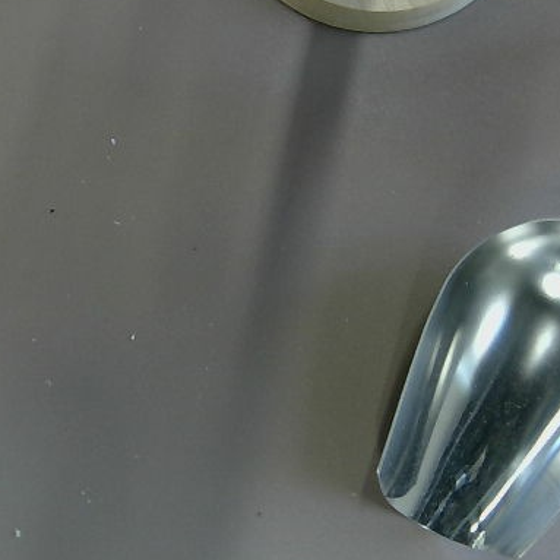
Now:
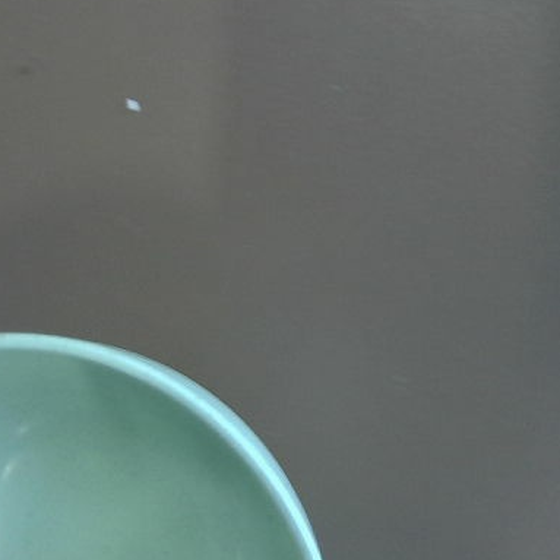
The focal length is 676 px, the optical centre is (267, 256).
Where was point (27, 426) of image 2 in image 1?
out of view
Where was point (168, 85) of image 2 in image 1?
out of view
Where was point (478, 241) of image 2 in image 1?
out of view
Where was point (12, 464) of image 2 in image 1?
out of view
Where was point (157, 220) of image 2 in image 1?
out of view
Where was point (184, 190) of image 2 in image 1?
out of view
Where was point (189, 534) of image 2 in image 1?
out of view
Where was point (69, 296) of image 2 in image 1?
out of view
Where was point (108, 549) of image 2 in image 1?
out of view
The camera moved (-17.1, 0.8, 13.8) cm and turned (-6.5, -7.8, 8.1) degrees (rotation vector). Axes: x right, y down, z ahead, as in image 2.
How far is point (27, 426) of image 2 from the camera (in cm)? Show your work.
In image 1: out of view, so can't triangulate
Depth ≈ 18.7 cm
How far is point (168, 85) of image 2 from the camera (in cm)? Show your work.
In image 1: out of view, so can't triangulate
Depth ≈ 20.9 cm
